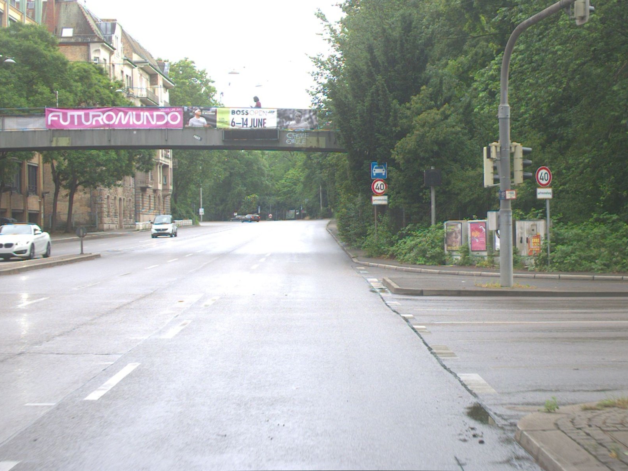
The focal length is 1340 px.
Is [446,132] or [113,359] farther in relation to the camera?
[446,132]

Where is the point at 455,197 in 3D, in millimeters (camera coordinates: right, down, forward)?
(4893, -1324, 46614)

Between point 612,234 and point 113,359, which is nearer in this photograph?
point 113,359

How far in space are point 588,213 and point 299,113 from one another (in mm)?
20234

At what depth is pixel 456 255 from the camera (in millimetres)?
42641

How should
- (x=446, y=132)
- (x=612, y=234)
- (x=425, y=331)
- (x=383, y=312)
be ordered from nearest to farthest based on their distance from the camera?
(x=425, y=331) → (x=383, y=312) → (x=612, y=234) → (x=446, y=132)

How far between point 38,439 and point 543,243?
3186 cm

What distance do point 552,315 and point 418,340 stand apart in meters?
5.87

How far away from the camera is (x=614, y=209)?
43.1 metres

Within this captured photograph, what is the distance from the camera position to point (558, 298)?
88.4 feet

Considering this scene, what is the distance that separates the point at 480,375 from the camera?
524 inches

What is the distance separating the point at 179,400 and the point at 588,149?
3691 centimetres

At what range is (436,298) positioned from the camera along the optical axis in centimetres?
2637

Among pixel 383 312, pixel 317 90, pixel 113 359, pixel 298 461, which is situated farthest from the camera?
pixel 317 90

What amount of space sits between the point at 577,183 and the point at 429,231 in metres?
5.32

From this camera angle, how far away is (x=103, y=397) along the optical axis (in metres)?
11.6

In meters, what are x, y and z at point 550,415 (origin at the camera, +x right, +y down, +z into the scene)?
(1.88, 1.42, 10.69)

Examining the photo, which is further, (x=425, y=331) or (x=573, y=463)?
(x=425, y=331)

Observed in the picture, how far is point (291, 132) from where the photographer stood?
5987cm

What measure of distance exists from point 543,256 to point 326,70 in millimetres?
19893

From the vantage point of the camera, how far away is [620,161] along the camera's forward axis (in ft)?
142

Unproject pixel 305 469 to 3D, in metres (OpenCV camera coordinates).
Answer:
(-0.05, 1.45, 8.42)

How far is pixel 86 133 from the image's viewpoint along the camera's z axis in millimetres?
59683
